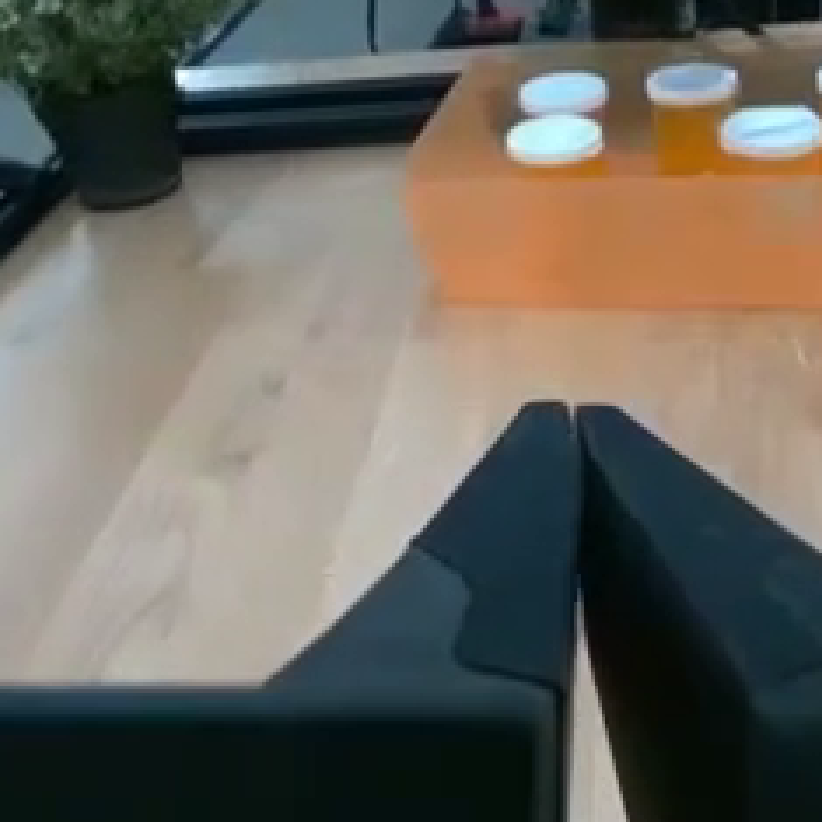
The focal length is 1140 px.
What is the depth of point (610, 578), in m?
0.09
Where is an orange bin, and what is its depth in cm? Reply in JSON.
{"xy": [620, 239], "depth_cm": 49.5}
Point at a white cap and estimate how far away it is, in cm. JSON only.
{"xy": [767, 131], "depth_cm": 50.9}
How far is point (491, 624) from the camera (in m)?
0.07
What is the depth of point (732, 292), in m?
0.50
